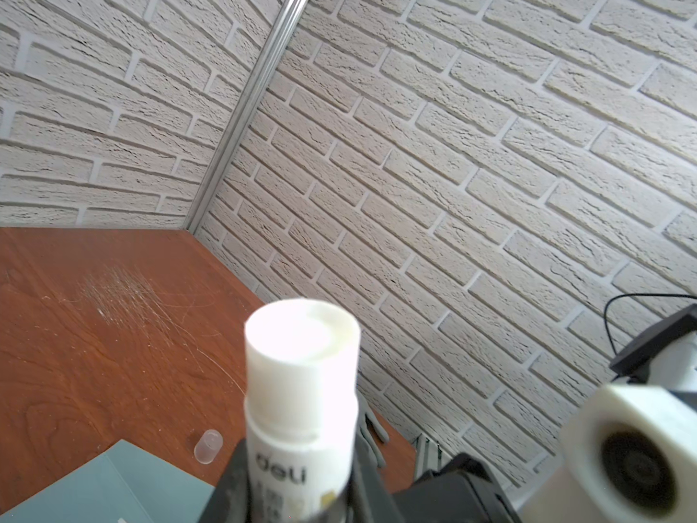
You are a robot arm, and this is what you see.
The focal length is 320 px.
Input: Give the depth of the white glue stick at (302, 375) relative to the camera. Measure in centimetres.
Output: 5.9 cm.
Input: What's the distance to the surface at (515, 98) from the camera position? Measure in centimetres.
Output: 61.7 cm.
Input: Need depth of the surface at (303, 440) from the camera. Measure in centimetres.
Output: 6.3 cm.
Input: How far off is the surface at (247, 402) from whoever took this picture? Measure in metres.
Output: 0.065 m.
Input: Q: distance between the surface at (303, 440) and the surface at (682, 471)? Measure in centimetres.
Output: 10.3 cm.
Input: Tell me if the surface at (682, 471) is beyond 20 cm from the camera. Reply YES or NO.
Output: NO.
